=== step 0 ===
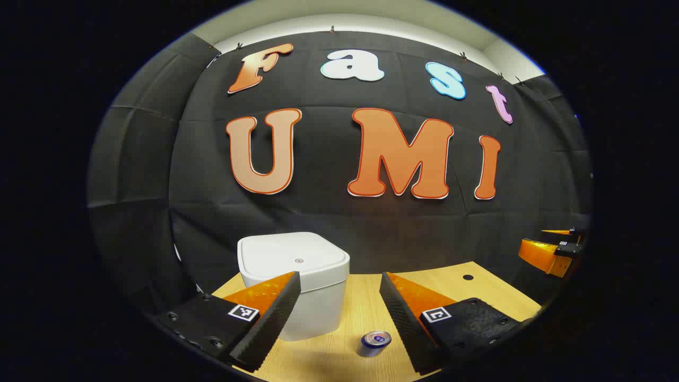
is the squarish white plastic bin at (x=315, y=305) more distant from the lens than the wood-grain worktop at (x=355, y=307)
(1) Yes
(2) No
2
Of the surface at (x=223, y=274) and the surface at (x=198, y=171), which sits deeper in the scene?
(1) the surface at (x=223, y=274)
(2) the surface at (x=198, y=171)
1
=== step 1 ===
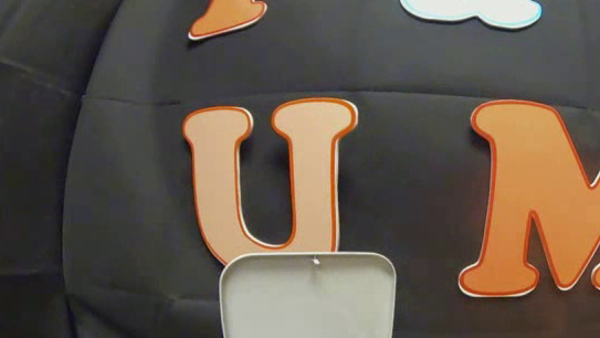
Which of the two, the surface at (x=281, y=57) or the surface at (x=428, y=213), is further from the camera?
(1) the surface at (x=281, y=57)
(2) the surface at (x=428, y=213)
1
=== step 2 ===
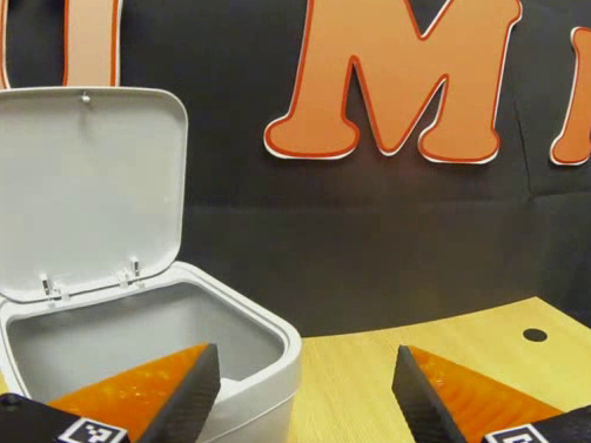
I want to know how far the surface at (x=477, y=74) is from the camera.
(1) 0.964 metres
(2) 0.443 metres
2
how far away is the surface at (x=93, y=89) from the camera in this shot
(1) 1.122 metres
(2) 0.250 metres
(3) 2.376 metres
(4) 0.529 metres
2
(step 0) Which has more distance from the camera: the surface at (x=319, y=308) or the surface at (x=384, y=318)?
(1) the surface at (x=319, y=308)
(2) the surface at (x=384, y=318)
2
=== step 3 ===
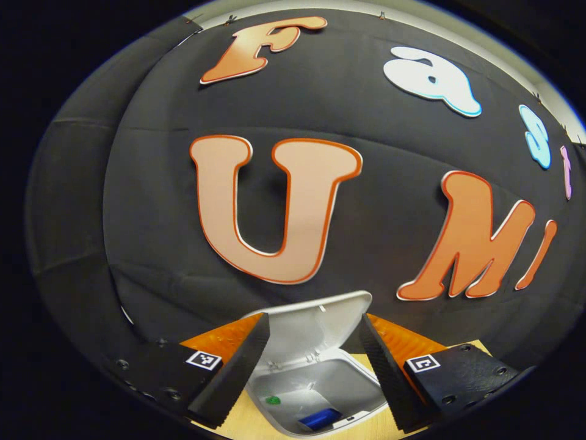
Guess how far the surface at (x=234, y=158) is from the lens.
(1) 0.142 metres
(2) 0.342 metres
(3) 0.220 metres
2
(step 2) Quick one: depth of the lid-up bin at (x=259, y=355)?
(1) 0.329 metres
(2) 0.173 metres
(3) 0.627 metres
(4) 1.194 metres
1
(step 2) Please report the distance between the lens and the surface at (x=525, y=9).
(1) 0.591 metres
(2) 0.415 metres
2
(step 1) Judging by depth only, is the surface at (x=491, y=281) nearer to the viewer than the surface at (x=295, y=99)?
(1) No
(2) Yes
2
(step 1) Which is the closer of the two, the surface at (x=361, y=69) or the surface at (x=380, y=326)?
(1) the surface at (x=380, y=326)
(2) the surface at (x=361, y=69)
1
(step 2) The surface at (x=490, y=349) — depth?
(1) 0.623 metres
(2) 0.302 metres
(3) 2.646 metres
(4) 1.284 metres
1
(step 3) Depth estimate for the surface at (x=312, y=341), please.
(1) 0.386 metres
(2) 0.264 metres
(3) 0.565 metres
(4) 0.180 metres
2
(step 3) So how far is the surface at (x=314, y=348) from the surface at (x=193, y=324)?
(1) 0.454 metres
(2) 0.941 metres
1
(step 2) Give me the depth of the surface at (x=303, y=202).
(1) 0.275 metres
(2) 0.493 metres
2
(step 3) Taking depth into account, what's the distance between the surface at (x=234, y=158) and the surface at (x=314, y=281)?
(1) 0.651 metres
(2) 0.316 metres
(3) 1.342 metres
2
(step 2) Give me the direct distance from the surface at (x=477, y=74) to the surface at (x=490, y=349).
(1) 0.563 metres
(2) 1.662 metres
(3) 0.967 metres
1
